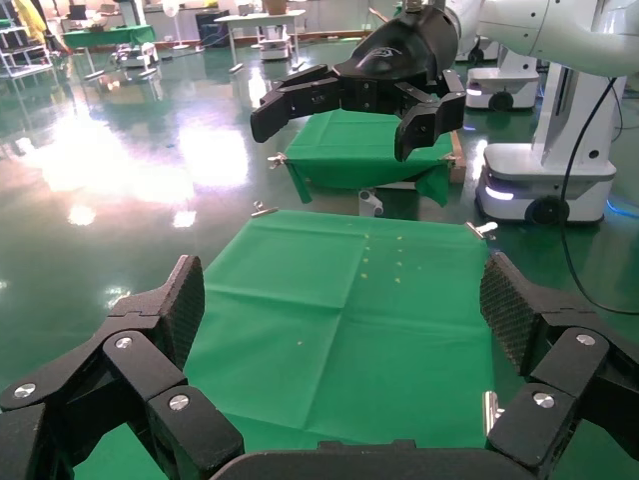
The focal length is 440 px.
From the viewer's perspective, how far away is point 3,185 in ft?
8.90

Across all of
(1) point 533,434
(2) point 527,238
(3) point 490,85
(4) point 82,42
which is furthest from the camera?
(4) point 82,42

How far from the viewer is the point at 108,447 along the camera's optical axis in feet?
1.88

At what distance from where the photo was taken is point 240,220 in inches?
91.35

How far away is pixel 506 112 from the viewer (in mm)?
3592

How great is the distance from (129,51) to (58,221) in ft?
14.05

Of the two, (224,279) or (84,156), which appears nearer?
(224,279)

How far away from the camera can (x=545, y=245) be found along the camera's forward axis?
1.89 m

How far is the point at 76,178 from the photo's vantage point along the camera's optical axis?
109.97 inches

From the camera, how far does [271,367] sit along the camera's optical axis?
69.2 centimetres

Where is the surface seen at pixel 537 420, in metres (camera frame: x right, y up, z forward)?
(0.040, -0.034, 0.080)

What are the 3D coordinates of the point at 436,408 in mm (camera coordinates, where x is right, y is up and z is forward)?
(168, -242, 621)

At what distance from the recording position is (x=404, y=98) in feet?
1.01

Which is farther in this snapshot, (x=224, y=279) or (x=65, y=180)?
(x=65, y=180)

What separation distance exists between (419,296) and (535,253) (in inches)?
49.10

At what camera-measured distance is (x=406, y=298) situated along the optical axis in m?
0.83

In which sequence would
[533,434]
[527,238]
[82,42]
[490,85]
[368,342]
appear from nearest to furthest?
[533,434] → [368,342] → [527,238] → [490,85] → [82,42]

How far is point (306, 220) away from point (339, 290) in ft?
0.93

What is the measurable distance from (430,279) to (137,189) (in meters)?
2.24

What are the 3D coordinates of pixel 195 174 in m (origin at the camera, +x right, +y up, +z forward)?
(-0.807, 0.423, 2.810)

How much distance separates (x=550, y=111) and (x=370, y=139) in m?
0.87

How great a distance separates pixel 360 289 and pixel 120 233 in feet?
5.77

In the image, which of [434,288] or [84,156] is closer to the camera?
[434,288]
